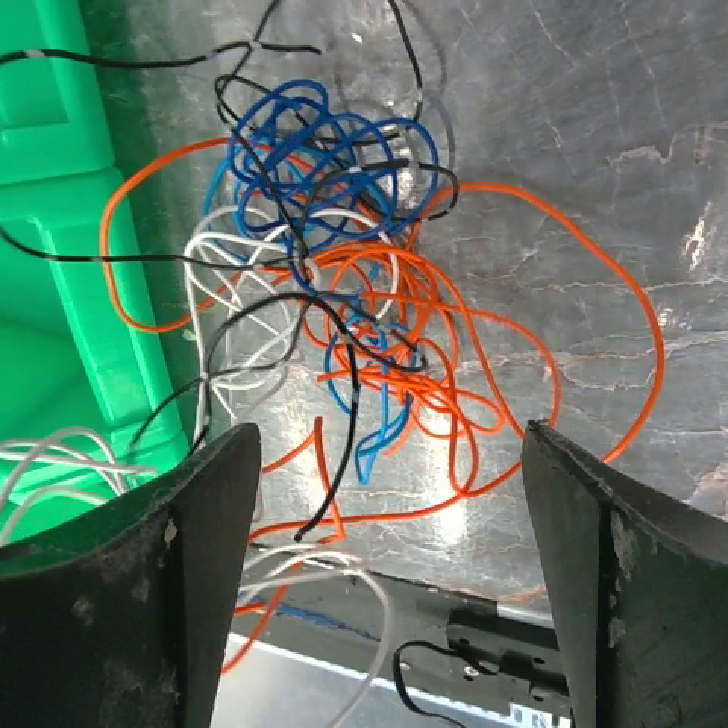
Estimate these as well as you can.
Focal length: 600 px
Prompt: Sideways move to line up with the green tray near (38, 125), please. Measure in inches. Round it. Digits only. Positive means right.
Response: -4

Prompt: How deep is the green tray near (38, 125) relative to the fingertips, in the gripper's pointing direction (inches)? Round it. Digits only.
Response: 3

